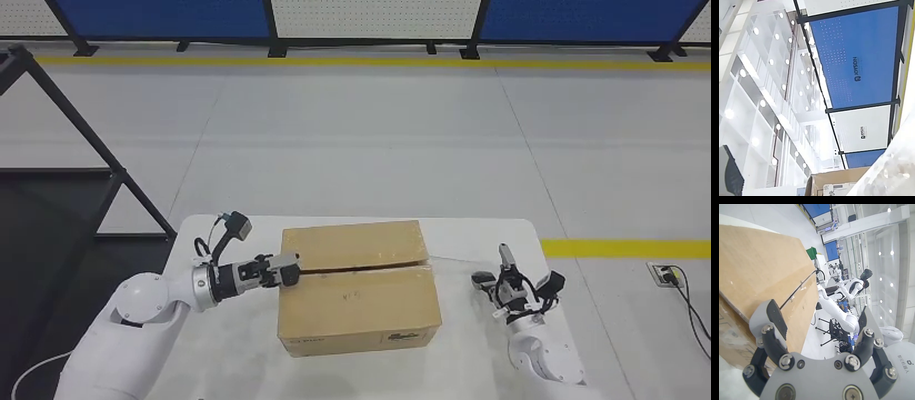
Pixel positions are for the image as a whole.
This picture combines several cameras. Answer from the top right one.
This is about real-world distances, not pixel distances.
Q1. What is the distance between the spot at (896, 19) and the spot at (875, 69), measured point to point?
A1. 1.8 ft

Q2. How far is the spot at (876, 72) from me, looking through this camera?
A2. 7.8 ft

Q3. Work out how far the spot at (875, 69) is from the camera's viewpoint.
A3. 7.7 ft

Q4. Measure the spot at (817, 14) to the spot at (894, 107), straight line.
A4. 4.9 ft

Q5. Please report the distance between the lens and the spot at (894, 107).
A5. 8.7 ft

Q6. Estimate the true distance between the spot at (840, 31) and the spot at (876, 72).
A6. 2.1 ft

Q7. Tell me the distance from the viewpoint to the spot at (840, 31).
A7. 6.9 ft

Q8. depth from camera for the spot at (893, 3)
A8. 6.5 ft

